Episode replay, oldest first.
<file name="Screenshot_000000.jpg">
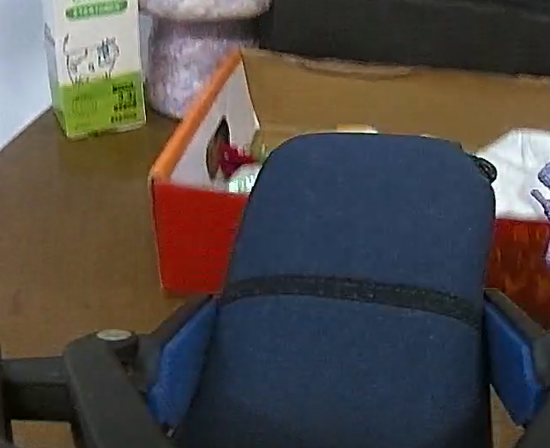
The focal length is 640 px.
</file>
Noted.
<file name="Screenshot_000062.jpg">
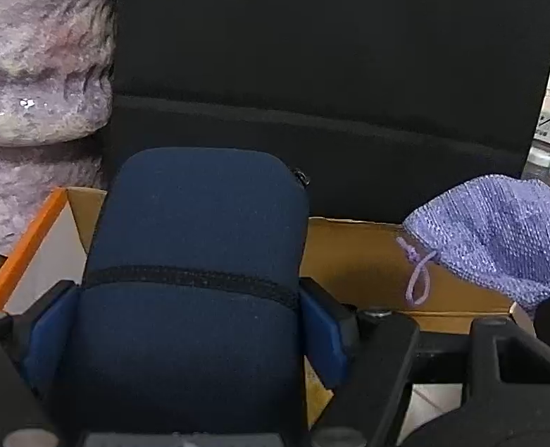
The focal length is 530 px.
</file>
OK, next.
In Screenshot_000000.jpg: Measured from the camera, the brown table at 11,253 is 14.9 inches away.
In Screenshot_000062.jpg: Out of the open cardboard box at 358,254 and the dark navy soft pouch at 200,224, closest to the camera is the dark navy soft pouch.
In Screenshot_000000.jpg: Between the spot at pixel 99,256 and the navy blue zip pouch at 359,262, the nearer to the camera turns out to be the navy blue zip pouch at 359,262.
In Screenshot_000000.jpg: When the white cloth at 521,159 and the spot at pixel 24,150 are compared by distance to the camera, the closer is the white cloth at 521,159.
